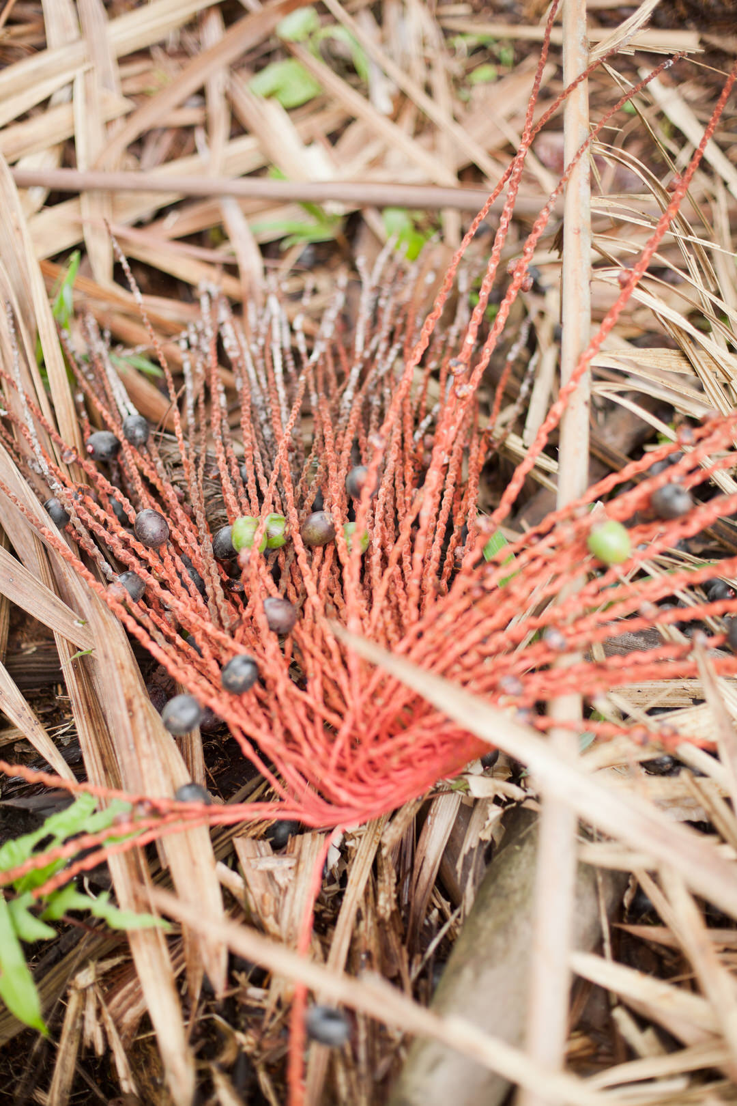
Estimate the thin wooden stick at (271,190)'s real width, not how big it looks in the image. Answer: Around 0.3 inches, I'd say.
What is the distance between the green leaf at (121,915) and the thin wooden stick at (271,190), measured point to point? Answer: The distance is about 11.8 inches.
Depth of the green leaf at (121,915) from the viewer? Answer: That's 7.8 inches.
